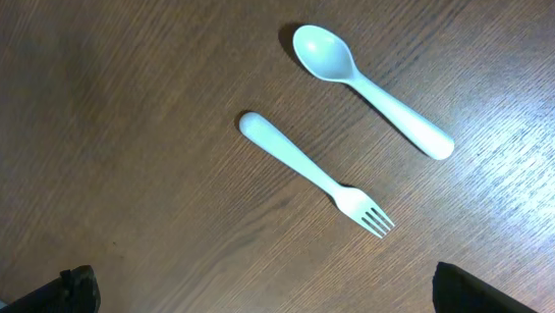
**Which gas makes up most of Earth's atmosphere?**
Nitrogen

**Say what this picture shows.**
A pale blue spoon and a matching fork lie on a dark brown wooden surface, with black gripper tips at the lower corners.

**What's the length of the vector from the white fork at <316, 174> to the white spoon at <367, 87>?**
8.4 cm.

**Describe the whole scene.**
The view looks down on a brown surface with a visible grain running diagonally. Two light-coloured utensils lie on it at a similar slant, their heads pointing in opposite directions. Dark gripper tips show at the bottom corners, and light reflects off the surface on the right.

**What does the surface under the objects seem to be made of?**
It seems to be made of wood, or something with a wood-grain finish.

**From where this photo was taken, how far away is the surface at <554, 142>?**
28.1 cm.

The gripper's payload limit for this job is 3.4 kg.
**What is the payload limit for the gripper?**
The payload limit is 3.4 kg.

